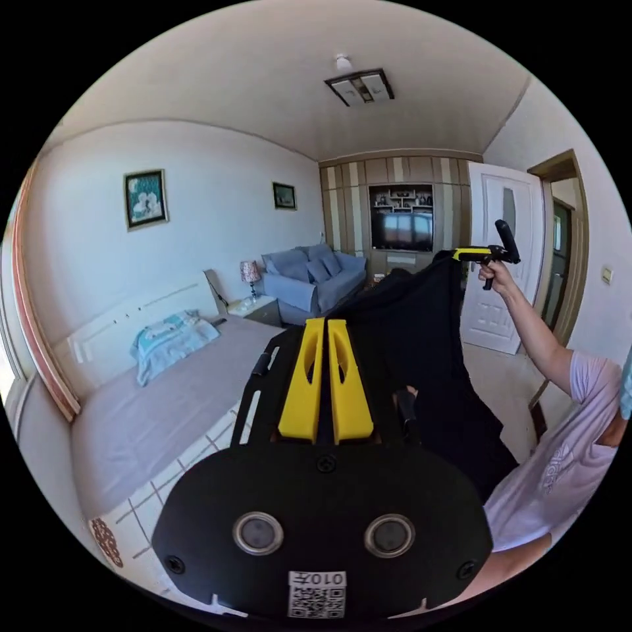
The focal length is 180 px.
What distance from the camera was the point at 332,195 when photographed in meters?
3.458

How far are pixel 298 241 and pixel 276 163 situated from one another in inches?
58.14

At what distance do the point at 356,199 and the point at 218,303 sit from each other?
10.906 feet

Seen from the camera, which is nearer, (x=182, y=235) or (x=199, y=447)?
(x=199, y=447)

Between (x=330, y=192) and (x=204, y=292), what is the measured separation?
335.0 cm

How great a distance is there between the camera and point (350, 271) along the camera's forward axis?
353.7 cm

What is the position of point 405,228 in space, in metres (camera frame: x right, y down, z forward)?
(1.782, -1.914, 3.208)

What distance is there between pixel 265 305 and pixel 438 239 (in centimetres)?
339.7

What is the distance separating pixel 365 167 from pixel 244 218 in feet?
8.856

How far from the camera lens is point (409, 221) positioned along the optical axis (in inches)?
122.46

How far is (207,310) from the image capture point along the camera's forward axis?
1.879 meters

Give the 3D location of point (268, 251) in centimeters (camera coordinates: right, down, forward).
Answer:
(-76.3, -109.3, 266.7)

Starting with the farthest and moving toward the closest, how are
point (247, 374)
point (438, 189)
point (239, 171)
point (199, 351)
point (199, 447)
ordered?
point (438, 189)
point (239, 171)
point (199, 351)
point (247, 374)
point (199, 447)

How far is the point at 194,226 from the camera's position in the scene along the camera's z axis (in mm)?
1659

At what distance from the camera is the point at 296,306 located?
2338mm

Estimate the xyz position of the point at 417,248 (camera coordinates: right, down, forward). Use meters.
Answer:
(2.034, -1.511, 3.267)

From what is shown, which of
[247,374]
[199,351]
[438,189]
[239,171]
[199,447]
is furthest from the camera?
[438,189]

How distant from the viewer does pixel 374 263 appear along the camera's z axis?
379.0 centimetres

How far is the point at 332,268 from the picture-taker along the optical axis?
3398 mm

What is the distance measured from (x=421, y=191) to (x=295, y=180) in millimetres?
2451

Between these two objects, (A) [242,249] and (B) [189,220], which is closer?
(B) [189,220]

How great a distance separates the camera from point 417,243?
3227 mm

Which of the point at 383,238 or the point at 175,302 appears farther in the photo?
the point at 383,238
